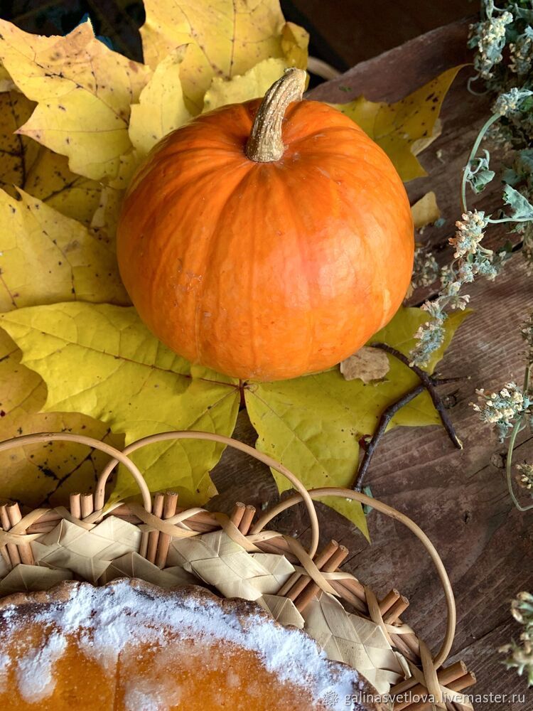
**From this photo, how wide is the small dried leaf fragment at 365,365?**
0.022 meters.

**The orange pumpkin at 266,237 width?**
0.153 meters.

